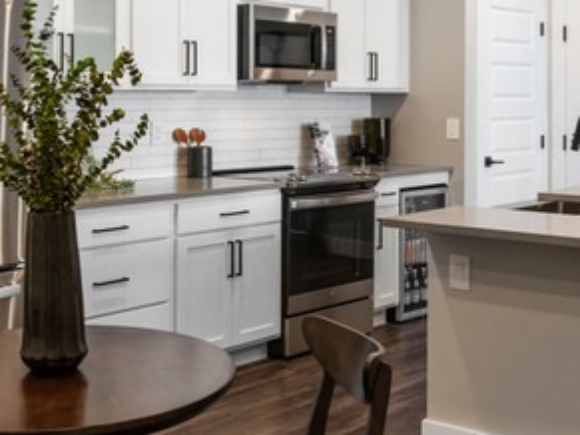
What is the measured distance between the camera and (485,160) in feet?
21.1

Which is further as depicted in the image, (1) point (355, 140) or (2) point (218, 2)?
(1) point (355, 140)

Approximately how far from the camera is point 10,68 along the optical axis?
3.65 metres

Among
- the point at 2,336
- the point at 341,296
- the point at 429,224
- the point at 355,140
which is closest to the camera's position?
the point at 2,336

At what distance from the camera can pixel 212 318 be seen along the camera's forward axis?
4807 mm

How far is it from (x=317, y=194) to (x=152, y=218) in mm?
1069

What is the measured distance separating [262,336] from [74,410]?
3.27 metres

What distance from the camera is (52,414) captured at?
5.93 ft

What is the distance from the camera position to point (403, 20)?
6439 mm

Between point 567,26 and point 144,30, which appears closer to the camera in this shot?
point 144,30

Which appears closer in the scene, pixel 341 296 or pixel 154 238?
pixel 154 238

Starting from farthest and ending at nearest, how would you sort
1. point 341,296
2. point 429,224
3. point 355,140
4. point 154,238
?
point 355,140
point 341,296
point 154,238
point 429,224

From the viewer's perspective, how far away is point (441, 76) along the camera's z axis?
251 inches

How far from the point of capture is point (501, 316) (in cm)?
358

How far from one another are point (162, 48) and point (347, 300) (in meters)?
1.70

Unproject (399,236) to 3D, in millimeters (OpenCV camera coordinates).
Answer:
(649, 110, 5980)

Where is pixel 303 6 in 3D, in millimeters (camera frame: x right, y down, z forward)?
(79, -1198, 5670)

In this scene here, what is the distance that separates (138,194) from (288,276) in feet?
3.36

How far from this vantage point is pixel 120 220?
4.36 m

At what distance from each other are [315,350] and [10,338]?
2.41 feet

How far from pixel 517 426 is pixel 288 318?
178cm

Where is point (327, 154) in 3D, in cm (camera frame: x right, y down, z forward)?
(23, -38, 611)

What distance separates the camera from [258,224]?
501 centimetres
